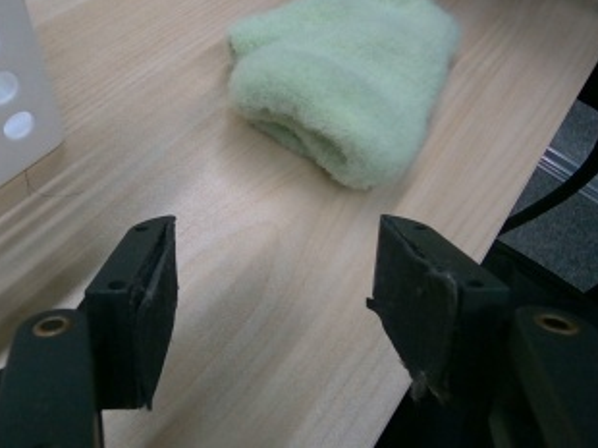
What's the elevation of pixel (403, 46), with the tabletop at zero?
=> 2.0cm.
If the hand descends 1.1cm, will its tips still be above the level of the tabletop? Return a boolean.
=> True.
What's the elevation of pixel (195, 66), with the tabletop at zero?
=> 0.0cm.
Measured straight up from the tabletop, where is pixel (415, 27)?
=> 1.8cm.
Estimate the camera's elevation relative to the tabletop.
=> 12.5cm.
